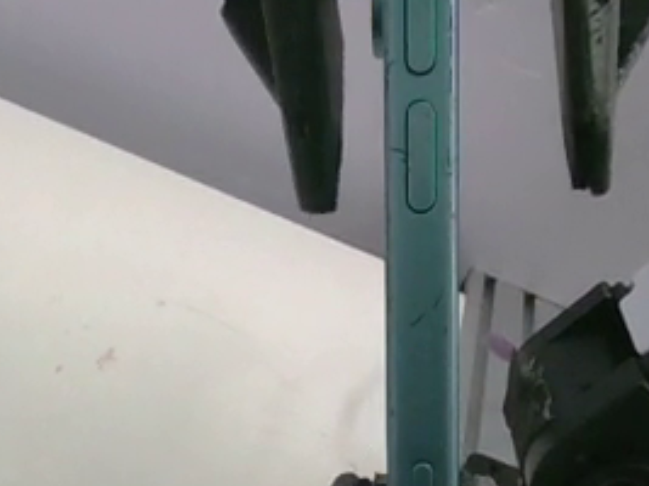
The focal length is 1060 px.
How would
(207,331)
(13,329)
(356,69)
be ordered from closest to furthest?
(13,329), (207,331), (356,69)

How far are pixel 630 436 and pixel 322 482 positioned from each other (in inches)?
6.74

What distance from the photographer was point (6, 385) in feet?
1.535

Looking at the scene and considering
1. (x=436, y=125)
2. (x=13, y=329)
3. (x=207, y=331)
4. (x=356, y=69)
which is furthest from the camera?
(x=356, y=69)

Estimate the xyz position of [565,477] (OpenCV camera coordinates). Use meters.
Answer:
(0.087, 0.084, 0.369)

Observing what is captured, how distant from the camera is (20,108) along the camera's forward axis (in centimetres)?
73.0

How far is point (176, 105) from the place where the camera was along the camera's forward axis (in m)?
0.712

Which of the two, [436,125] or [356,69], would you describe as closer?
[436,125]

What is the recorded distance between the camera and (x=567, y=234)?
27.62 inches

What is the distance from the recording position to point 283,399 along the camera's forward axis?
0.527 m

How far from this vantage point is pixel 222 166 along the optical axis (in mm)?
723

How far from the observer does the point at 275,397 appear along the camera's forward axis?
0.527 metres

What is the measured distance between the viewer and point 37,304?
0.522 metres

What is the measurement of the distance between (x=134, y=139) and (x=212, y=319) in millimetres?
205

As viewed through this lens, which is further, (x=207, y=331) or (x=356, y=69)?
(x=356, y=69)

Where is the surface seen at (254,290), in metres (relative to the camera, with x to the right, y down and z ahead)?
(-0.038, 0.028, 0.602)

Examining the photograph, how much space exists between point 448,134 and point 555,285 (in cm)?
62.5

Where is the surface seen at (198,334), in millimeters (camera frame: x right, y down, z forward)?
(-63, 48, 550)

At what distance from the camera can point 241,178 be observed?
0.724 metres

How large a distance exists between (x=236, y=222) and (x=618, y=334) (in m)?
0.325

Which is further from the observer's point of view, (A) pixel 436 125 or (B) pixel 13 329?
(B) pixel 13 329

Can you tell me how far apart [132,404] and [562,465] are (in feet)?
0.684

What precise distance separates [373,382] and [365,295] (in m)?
0.087
